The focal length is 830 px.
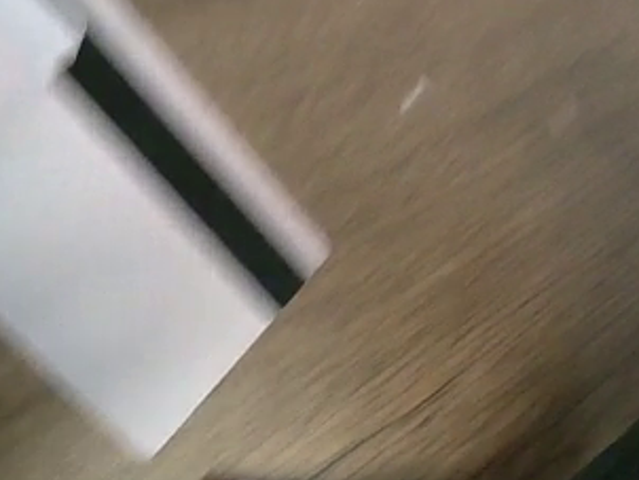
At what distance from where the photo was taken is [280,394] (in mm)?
164

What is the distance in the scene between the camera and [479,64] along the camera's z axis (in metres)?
0.198

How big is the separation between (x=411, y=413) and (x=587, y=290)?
6.3 centimetres

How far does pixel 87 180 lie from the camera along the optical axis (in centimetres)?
14.9

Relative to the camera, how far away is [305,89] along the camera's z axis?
17.3cm

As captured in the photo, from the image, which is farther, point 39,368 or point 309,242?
point 309,242

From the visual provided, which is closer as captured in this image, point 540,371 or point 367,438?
point 367,438

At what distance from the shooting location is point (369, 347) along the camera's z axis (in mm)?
176

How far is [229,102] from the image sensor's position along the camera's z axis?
6.47 inches

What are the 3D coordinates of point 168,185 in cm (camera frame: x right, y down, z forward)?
(-2.8, -1.0, 15.6)

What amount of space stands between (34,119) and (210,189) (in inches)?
1.31

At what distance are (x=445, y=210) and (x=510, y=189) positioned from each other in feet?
0.070

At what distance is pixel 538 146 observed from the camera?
0.677ft

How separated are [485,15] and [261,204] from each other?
0.078 m

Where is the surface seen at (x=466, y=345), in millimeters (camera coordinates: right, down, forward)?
(34, 24, 189)

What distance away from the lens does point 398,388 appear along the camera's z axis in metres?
0.179

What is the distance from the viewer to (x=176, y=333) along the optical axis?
0.508 feet

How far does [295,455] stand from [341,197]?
54 mm

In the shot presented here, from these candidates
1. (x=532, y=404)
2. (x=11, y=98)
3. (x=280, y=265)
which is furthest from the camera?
(x=532, y=404)

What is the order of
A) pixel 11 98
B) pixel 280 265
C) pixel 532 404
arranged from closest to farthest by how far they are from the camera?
pixel 11 98 → pixel 280 265 → pixel 532 404

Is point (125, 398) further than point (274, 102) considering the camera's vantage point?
No

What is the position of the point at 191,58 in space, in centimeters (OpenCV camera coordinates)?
(-2.4, -3.4, 16.1)

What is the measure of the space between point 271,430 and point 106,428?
0.032 meters
